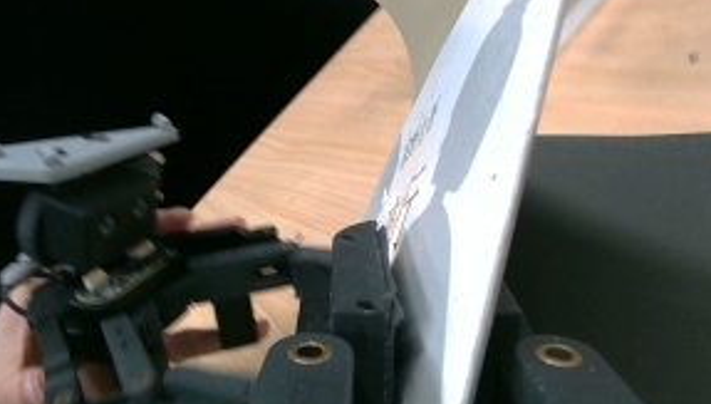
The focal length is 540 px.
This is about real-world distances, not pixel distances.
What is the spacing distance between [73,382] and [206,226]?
10.4cm

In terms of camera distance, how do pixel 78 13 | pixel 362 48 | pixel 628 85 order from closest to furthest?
pixel 628 85, pixel 362 48, pixel 78 13

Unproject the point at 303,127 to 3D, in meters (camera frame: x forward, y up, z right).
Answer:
(0.530, 0.072, -0.051)

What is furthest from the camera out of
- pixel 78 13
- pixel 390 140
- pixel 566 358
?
pixel 78 13

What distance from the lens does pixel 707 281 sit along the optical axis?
0.191 m

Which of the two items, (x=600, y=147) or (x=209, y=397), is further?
(x=600, y=147)

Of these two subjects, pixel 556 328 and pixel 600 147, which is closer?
pixel 556 328

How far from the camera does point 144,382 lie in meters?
0.166

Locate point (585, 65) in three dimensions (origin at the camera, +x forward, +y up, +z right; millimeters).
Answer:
(322, 80, 136)

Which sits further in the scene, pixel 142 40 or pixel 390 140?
pixel 142 40

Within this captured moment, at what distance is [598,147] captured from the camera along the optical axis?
27.0 cm

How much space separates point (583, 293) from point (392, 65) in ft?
1.083

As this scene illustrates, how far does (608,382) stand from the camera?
0.215 feet

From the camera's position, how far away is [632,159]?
25.1 centimetres

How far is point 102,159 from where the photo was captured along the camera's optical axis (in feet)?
0.699

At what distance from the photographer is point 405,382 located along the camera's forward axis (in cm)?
8.5

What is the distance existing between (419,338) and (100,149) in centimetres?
17.6

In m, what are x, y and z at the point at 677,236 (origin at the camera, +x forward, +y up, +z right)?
(0.210, -0.014, 0.126)

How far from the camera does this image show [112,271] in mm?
221

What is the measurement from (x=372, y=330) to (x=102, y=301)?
16.0 cm

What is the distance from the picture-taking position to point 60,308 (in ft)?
0.657

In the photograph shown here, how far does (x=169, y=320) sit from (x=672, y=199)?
8.63 inches

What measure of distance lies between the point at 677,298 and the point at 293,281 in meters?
0.150
